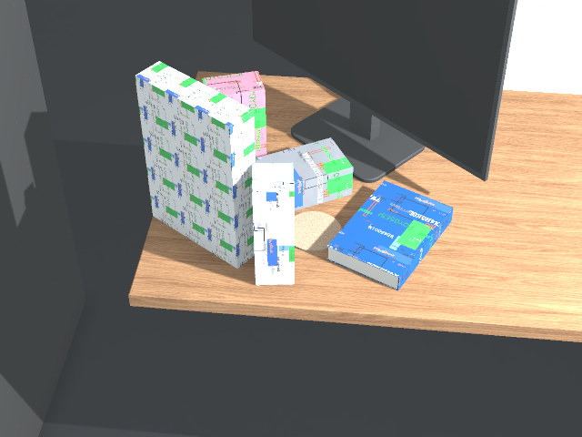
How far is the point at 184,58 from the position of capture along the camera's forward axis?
11.395ft

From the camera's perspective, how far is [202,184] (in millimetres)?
1612

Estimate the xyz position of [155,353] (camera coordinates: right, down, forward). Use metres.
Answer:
(-0.337, 0.335, 2.514)

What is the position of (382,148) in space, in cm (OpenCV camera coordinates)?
(17.1, -13.0, 189.5)

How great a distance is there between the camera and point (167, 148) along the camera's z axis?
162.4 cm

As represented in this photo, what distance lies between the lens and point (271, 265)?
5.317 ft

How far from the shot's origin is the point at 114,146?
10.241ft

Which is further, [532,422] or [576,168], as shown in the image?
[532,422]

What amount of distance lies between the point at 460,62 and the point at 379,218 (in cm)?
29.4

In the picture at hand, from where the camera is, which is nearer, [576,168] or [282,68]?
[576,168]

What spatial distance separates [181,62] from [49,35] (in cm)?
50.7

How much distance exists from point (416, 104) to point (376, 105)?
0.103m

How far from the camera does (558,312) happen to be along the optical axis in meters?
1.606

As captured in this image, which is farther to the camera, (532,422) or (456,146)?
(532,422)

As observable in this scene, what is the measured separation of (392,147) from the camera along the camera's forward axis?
1897 millimetres

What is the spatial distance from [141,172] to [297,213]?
4.386ft

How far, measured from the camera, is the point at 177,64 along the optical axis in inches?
135.78
